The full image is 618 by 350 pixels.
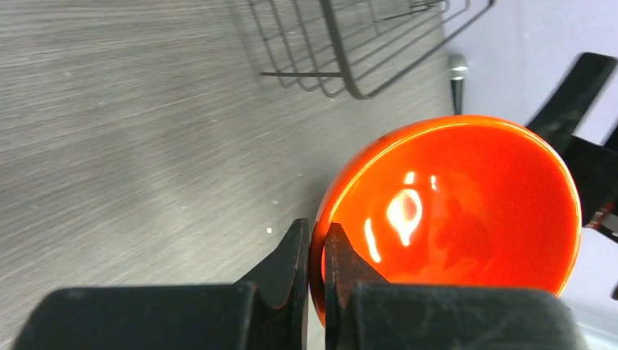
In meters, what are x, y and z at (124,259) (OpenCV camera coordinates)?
(-0.133, 0.061, 0.258)

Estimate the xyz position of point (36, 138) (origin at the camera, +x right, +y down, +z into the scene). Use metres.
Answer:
(-0.166, -0.022, 0.219)

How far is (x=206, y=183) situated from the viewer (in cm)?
30.5

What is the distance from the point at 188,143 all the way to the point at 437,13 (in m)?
0.550

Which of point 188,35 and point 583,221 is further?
point 188,35

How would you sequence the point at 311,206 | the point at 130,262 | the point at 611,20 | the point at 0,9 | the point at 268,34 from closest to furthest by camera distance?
the point at 0,9 → the point at 130,262 → the point at 268,34 → the point at 311,206 → the point at 611,20

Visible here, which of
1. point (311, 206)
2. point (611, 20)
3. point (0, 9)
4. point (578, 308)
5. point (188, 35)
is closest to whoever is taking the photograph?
point (0, 9)

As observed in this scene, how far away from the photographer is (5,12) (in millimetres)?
208

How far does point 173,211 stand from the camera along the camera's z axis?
28.4 centimetres

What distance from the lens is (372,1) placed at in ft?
1.572

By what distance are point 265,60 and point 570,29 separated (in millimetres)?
545

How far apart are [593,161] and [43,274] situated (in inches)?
13.94

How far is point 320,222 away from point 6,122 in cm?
20.5

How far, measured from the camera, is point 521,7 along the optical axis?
60.3cm

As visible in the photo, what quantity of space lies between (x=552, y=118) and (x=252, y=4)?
26.7 cm

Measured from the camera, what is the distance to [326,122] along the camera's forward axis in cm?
41.8

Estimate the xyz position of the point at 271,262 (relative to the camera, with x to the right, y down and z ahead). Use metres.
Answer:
(-0.010, 0.023, 0.093)

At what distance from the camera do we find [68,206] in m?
0.232

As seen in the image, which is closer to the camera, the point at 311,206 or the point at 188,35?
the point at 188,35

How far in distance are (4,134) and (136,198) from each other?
0.084 metres

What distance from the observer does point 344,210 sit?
5.69 inches

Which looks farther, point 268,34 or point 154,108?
point 268,34

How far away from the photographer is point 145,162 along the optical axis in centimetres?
26.7
